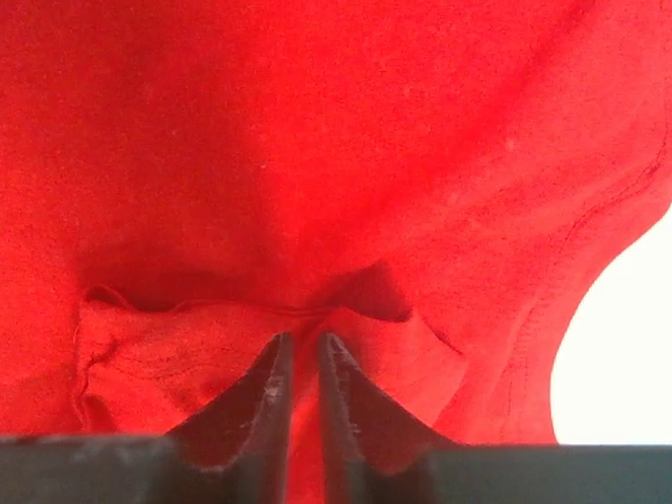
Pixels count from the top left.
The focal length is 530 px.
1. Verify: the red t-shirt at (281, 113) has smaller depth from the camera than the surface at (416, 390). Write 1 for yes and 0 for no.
1
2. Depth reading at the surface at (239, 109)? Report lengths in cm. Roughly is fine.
Estimated at 13 centimetres.
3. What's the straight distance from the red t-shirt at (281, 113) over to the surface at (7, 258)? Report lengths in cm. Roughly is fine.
I'd say 8 centimetres.
